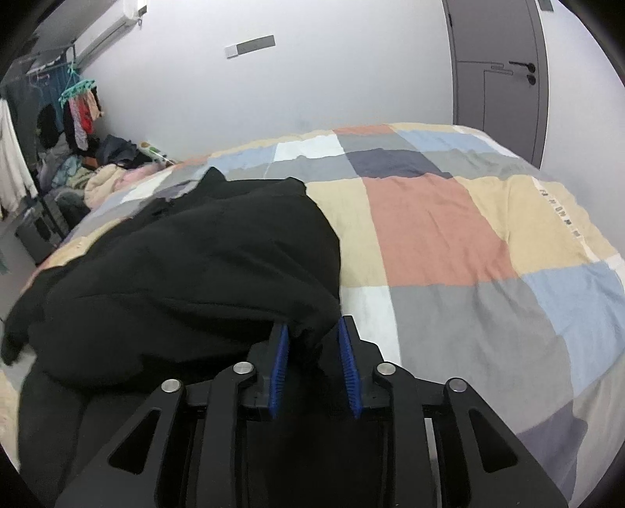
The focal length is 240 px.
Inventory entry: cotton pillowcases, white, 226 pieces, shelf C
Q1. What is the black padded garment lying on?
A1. It is lying on the bed.

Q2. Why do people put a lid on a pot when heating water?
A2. A lid keeps heat and steam in, so the water boils sooner.

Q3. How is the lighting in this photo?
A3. Bright and fairly even

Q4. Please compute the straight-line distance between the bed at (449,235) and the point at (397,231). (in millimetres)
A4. 70 mm.

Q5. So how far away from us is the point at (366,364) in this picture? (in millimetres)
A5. 81 mm.

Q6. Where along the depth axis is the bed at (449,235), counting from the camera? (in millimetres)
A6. 268 mm.

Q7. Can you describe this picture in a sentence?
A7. A black gripper with blue pads holds or touches a dark padded garment on a bed with a colourful patchwork-style cover, with a grey door and piled clothes in the background.

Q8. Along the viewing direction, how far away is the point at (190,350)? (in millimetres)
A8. 130 mm.

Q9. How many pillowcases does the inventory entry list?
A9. 226 pieces

